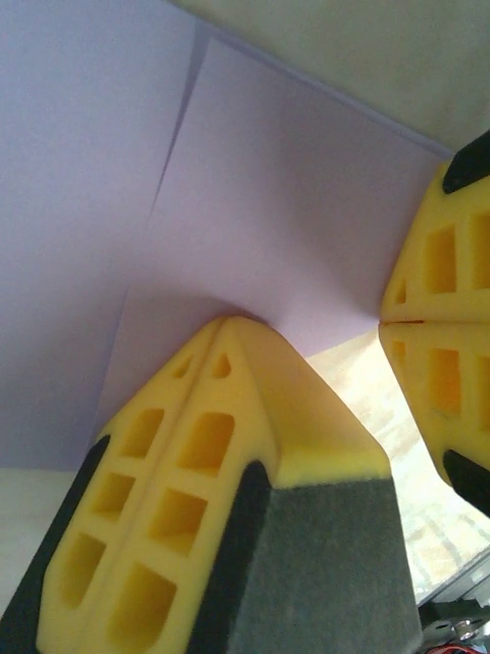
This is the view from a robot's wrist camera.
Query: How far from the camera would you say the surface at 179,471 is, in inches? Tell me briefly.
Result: Roughly 2.5 inches.
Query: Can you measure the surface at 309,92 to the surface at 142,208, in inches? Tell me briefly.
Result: It's about 1.4 inches.
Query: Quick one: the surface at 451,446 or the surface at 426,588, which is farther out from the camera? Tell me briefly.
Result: That's the surface at 426,588.
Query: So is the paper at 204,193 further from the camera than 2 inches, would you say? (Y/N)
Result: Y.
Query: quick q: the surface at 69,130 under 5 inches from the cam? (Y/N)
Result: Y.
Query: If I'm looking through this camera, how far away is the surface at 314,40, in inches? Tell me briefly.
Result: It's 2.5 inches away.
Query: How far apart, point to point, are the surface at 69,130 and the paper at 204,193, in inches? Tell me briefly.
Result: It comes to 0.9 inches.
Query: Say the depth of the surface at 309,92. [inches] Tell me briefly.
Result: About 2.6 inches from the camera.
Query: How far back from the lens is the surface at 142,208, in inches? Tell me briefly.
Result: The camera is 2.8 inches from the surface at 142,208.
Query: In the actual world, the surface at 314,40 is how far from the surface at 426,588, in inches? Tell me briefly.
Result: About 11.1 inches apart.
